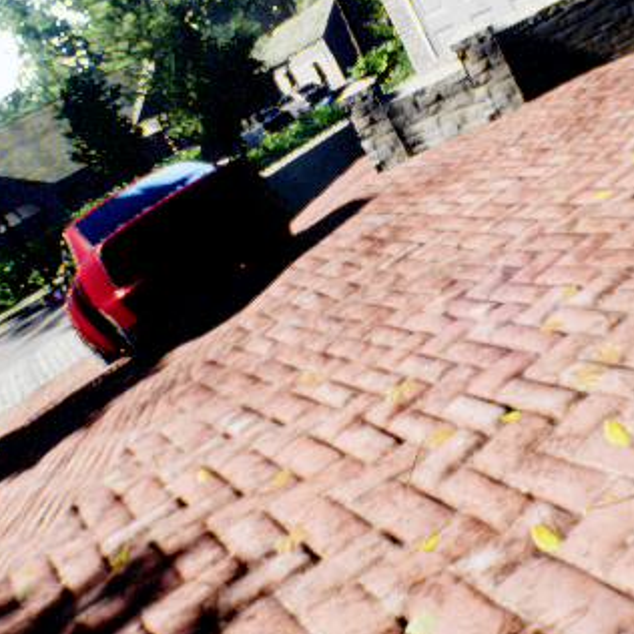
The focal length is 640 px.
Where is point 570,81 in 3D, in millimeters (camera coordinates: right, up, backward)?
(2495, 2318, -5813)

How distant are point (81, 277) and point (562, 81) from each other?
16.5 ft

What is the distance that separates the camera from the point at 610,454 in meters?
1.98

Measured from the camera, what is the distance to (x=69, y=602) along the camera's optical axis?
3.09 m

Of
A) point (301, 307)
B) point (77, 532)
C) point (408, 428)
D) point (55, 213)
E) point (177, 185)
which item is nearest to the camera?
point (408, 428)

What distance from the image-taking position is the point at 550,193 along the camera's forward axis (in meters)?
3.86

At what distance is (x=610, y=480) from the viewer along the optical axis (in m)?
1.90

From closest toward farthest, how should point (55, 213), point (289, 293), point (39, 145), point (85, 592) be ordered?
point (85, 592)
point (289, 293)
point (55, 213)
point (39, 145)

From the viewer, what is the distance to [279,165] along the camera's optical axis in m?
11.7

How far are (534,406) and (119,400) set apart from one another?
164 inches

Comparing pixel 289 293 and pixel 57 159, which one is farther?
pixel 57 159

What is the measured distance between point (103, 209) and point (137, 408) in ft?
8.10

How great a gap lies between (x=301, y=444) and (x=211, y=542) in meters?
0.54

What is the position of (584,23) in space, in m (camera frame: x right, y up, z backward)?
(2.57, 2.82, -5.60)

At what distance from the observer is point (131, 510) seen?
3.48m

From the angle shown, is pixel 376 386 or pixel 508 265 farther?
pixel 508 265

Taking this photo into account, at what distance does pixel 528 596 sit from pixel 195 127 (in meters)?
17.4

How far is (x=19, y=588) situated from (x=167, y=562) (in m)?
1.00

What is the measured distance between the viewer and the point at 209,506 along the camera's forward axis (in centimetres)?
309

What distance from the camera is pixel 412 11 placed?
12.0 m

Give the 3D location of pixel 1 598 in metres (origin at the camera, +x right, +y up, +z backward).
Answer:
(-1.47, -1.30, -3.47)

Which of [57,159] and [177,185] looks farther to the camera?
[57,159]

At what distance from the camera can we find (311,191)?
12.0 m
